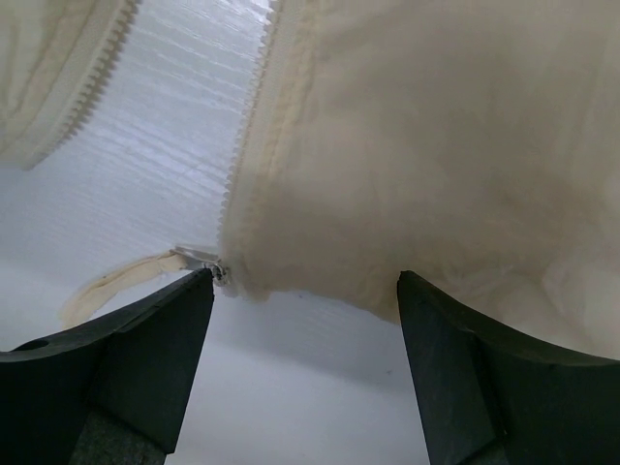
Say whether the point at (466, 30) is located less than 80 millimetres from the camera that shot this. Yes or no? no
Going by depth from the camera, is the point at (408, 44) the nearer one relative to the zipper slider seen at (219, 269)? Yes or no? yes
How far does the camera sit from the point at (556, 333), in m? 0.166 metres
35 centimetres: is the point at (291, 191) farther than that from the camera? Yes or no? no
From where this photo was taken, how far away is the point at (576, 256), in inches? 6.0 inches
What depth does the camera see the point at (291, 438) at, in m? 0.214 metres
